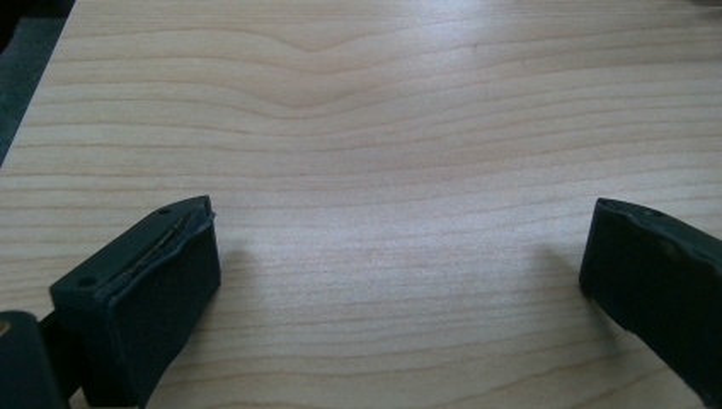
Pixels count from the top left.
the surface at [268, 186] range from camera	4in.
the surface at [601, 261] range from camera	3in.
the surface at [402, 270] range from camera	4in.
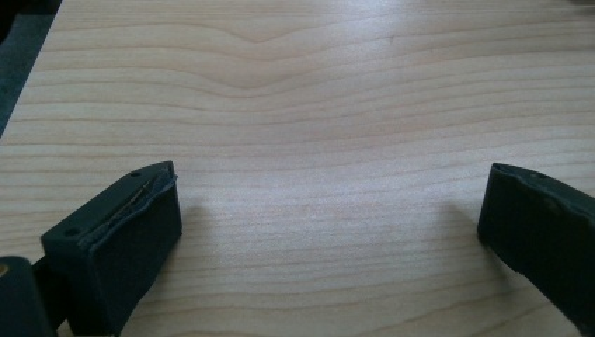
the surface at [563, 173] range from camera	4in.
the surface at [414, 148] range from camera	4in.
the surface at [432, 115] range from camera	5in.
